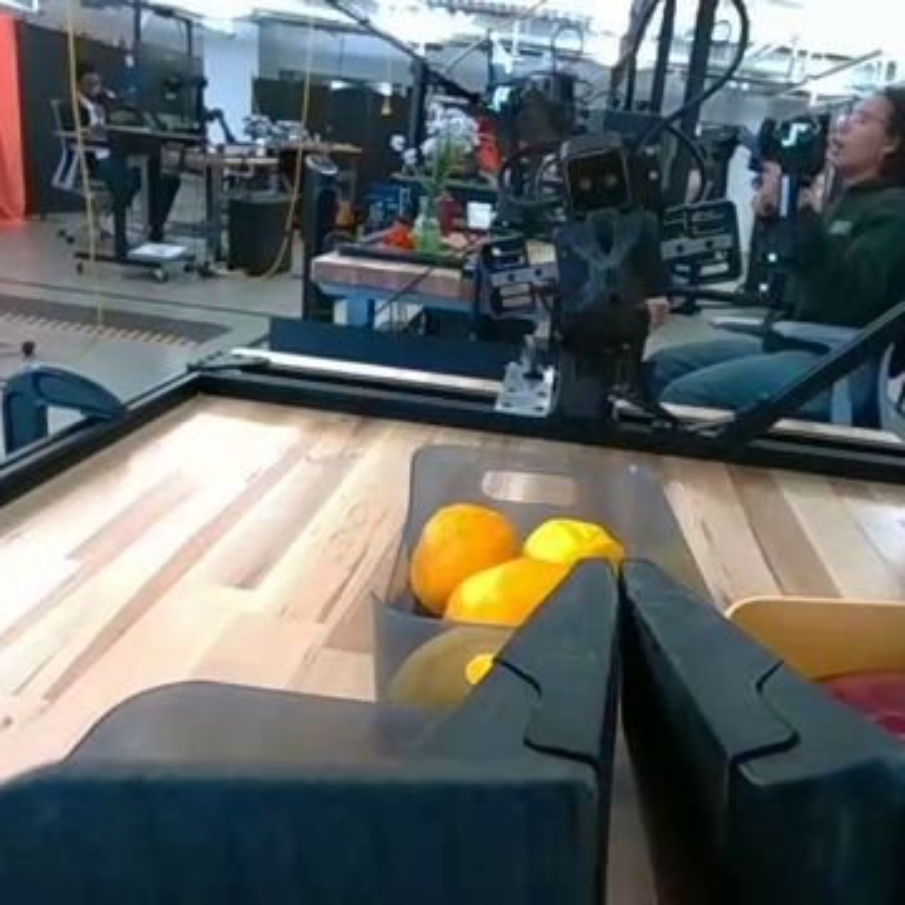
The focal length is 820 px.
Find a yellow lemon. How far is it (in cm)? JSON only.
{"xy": [556, 544], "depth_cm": 45.2}
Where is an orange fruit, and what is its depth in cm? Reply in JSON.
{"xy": [468, 536], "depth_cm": 43.7}
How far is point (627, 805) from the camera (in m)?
0.256
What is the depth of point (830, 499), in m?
0.706
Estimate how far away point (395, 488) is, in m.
0.620
